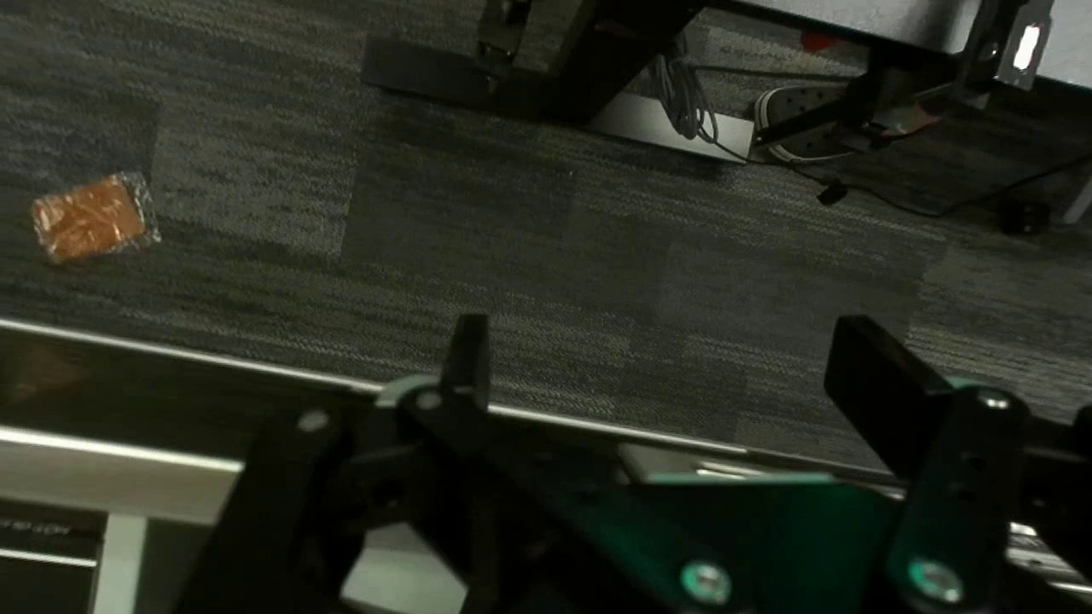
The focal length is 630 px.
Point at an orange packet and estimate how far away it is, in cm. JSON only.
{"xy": [90, 217], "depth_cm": 111.3}
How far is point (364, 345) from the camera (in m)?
1.170
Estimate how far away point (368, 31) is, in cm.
114.0
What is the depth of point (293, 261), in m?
1.150
